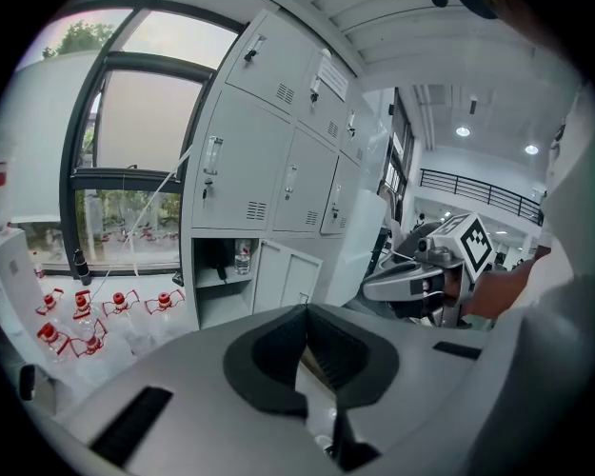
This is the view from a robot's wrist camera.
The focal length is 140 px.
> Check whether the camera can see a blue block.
No
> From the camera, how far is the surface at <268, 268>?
~57.7 centimeters
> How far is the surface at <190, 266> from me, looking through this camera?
~41.8 centimeters
